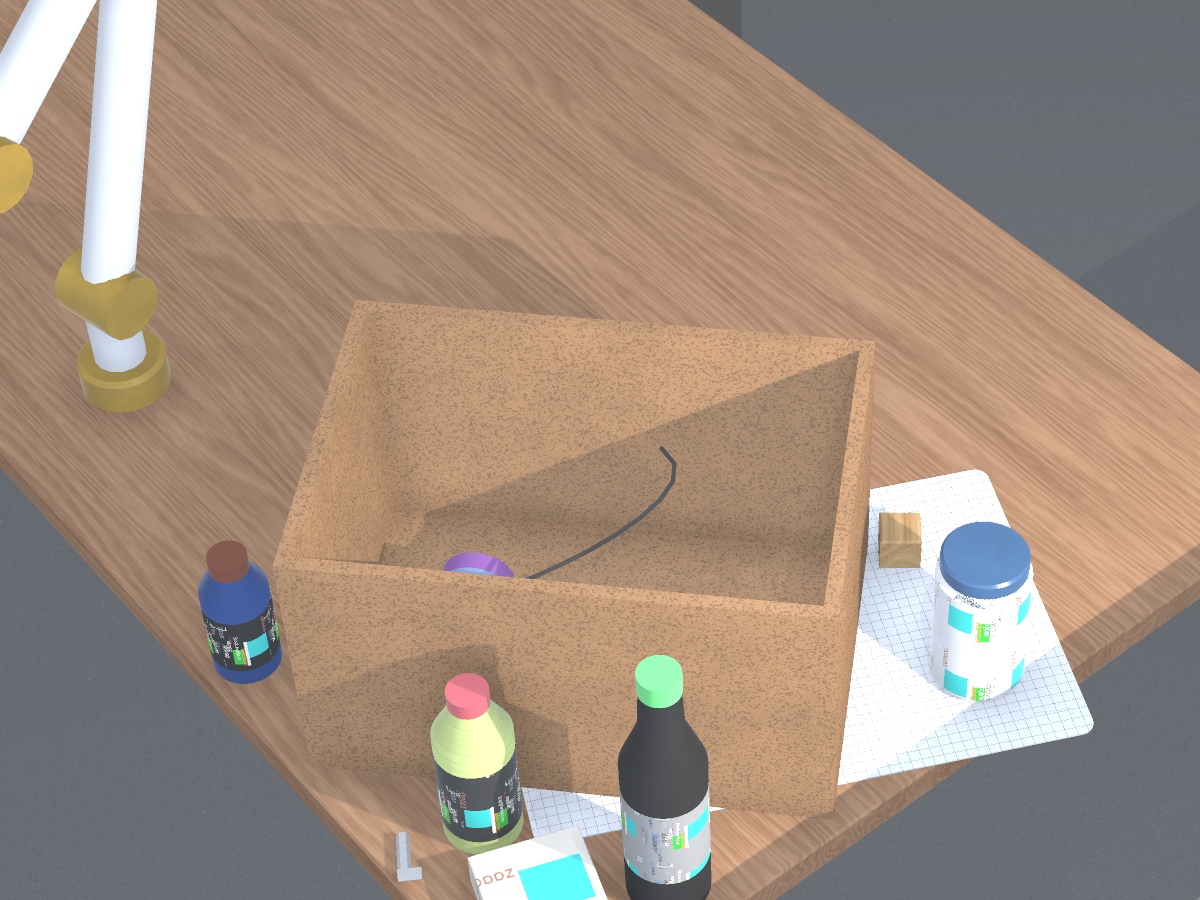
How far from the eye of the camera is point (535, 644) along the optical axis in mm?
1935

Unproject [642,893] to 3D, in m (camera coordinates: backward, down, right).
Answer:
(-1.967, 0.304, 0.029)

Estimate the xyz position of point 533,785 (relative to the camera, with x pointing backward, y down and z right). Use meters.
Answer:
(-2.054, 0.241, -0.048)

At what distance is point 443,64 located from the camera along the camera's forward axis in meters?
2.626

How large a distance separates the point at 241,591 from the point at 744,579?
15.12 inches

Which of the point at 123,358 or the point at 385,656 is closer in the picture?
the point at 385,656

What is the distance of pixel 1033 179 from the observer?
3.402 meters

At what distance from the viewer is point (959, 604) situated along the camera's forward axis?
6.614ft

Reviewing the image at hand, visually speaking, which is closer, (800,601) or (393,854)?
(393,854)

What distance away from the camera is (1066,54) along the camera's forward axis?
3559 millimetres

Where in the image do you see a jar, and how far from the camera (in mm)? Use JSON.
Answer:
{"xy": [981, 611], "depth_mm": 2013}

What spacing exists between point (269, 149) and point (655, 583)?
24.61 inches

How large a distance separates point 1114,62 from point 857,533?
1678 millimetres

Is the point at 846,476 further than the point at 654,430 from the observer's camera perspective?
No

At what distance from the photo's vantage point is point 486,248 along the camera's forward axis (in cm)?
245.3

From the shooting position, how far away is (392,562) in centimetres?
220.6

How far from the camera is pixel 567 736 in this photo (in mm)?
2005

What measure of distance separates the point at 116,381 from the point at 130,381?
0.011m
